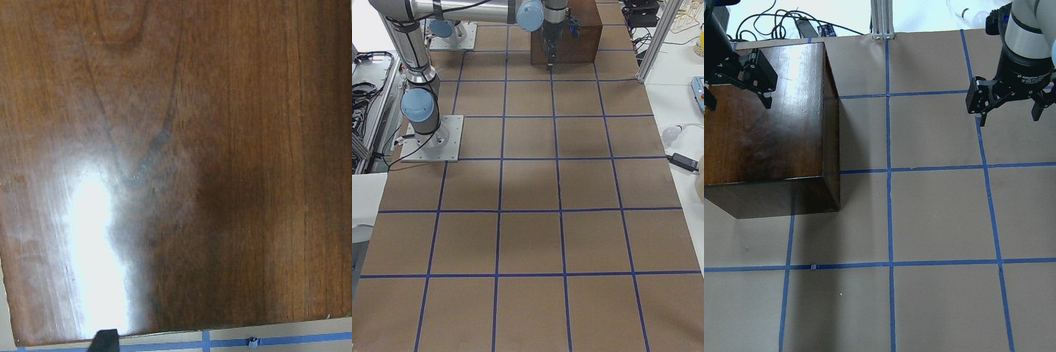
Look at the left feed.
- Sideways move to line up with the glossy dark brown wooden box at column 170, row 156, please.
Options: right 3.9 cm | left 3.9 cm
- left 3.9 cm
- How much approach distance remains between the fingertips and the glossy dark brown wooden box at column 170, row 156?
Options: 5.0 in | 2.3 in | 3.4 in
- 5.0 in
